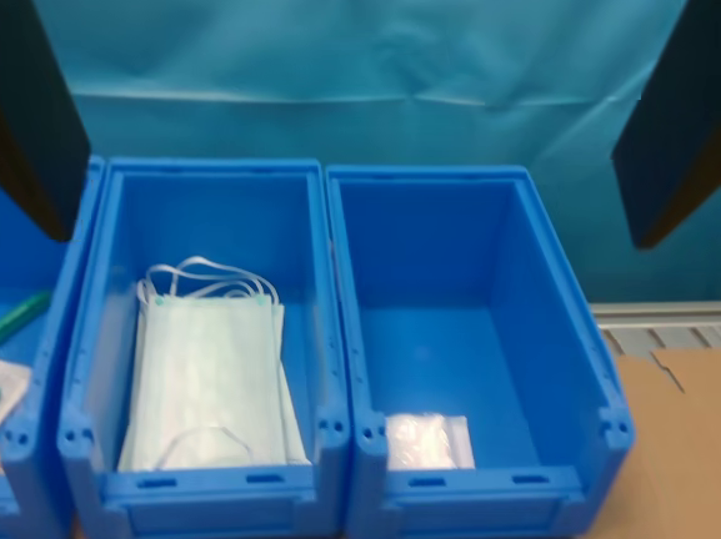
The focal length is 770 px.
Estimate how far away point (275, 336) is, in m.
0.583
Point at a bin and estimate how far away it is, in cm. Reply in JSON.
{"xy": [471, 352], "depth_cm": 60.0}
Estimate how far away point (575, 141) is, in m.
0.746
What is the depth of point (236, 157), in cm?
71.7
